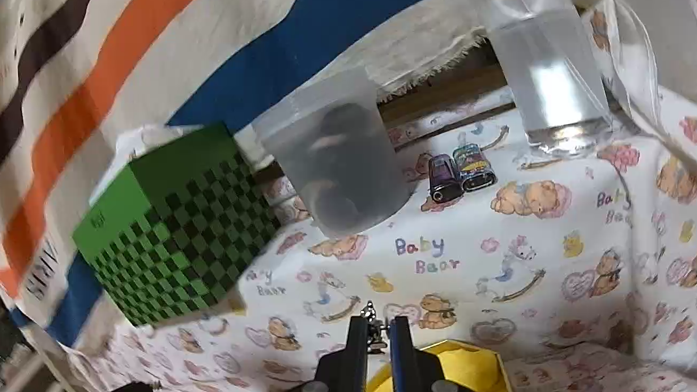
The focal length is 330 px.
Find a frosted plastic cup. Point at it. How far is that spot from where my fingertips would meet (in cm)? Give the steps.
Where the fingertips would meet: pixel (380, 331), depth ≈ 12.9 cm
Frosted plastic cup: pixel (325, 135), depth ≈ 19.9 cm
Ahead = object depth - fingertip depth = 19.9 - 12.9 = 7.0 cm
Right of the fingertips ≈ -3.5 cm
Down from the fingertips ≈ -10.4 cm
Straight-line distance = √(ahead² + right² + down²) = √(7.0² + (-3.5)² + (-10.4)²) = 13.0 cm
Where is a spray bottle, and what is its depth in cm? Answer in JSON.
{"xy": [535, 31], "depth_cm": 16.7}
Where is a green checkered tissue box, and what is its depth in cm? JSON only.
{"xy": [183, 219], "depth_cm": 21.9}
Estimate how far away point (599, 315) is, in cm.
20.3
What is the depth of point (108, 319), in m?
0.340
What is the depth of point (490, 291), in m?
0.202
